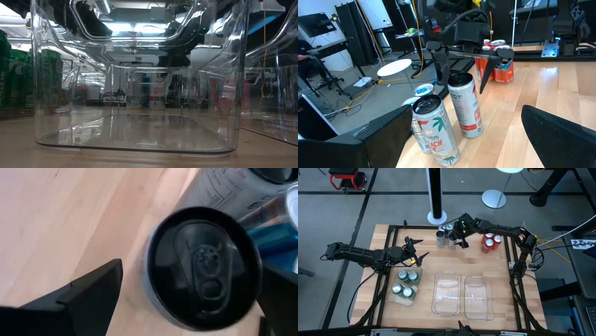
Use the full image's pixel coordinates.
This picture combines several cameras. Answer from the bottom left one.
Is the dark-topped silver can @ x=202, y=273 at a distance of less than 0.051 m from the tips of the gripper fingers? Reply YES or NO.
YES

